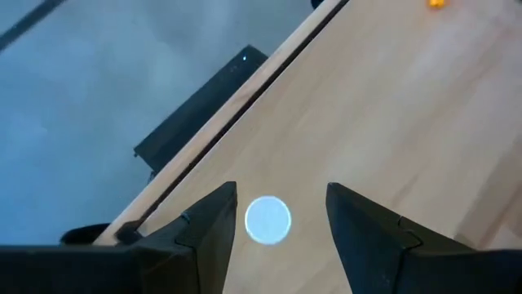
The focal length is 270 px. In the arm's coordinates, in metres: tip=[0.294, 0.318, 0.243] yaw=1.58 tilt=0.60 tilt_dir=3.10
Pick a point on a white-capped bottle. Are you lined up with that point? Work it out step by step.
White-capped bottle: at (267, 220)
Spot straight below the gripper: (277, 201)
Offset right in the image ≈ -0.005 m
Offset up in the image ≈ -0.010 m
Image right, in the arm's axes = (cos(yaw), sin(yaw)) = (cos(1.58), sin(1.58)) = (-0.009, 1.000)
Image up, in the arm's axes = (-sin(yaw), cos(yaw)) = (-1.000, -0.009)
Move = offset right × image right + offset up × image up = -0.005 × (-0.009, 1.000) + (-0.010) × (-1.000, -0.009) = (0.010, -0.005) m
Target = tip + move = (0.294, 0.318) + (0.010, -0.005) = (0.304, 0.313) m
Distance to move = √(0.010² + (-0.005)²) = 0.011 m
Lined up (within 0.02 m)? 0.011 < 0.02, so yes
